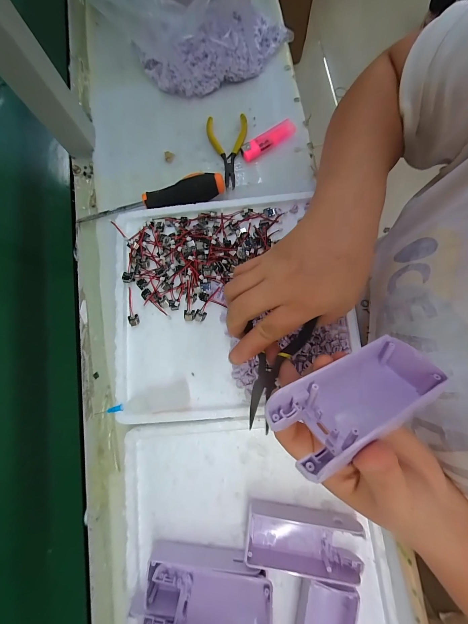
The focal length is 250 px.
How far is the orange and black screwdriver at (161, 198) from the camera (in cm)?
31.5
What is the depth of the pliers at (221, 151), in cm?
33.6
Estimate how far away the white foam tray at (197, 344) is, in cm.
29.9
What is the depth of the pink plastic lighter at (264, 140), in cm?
33.6
